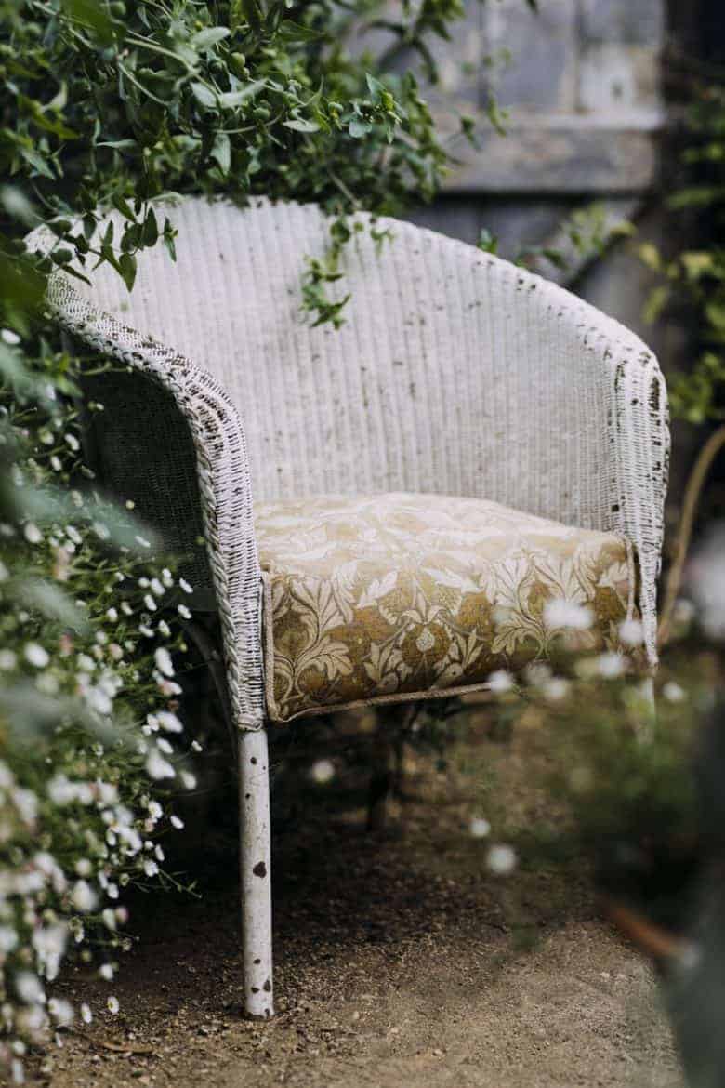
Checking: how far is the seat cushion at (418, 594) from the chair armrest at (210, 479) in meters? Tell me briefly.
Best guess: 0.30 meters.

Find the depth of the chair armrest at (210, 479). Answer in meters. Tell me briefly.
Maybe 2.04 meters.

How long does the seat cushion at (418, 594) measure from end to end in meters? Tell me briefly.
My estimate is 0.46 meters.

